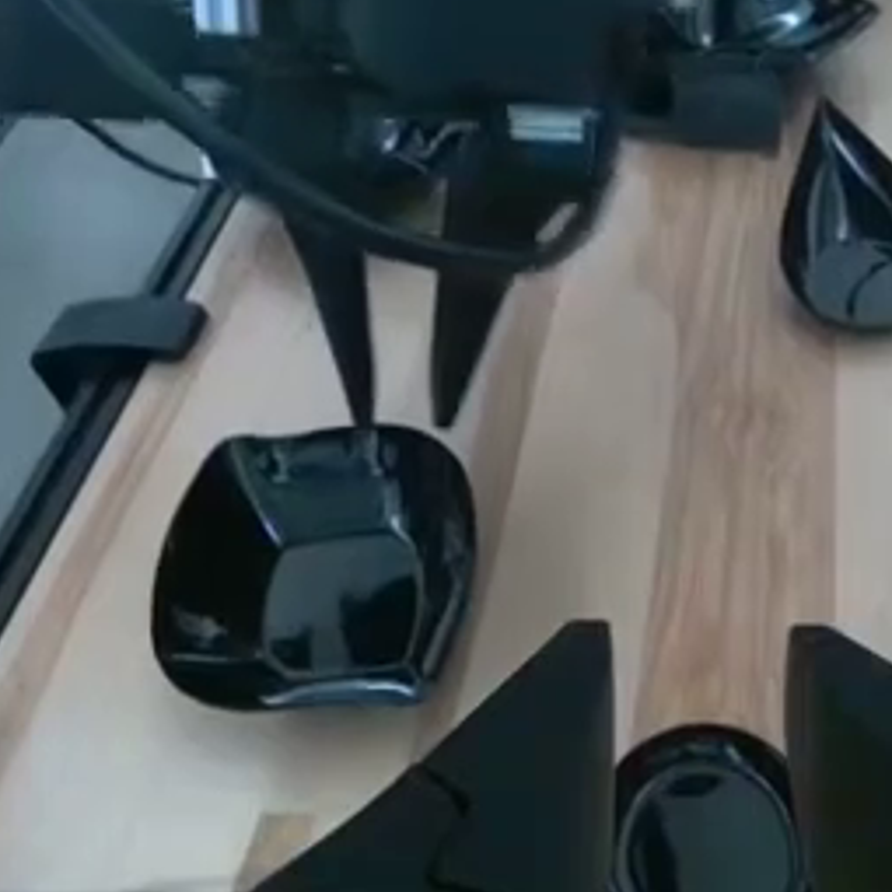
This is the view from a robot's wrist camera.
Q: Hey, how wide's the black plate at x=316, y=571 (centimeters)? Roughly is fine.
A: 8 centimeters
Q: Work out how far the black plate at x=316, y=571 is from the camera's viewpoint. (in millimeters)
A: 310 millimeters
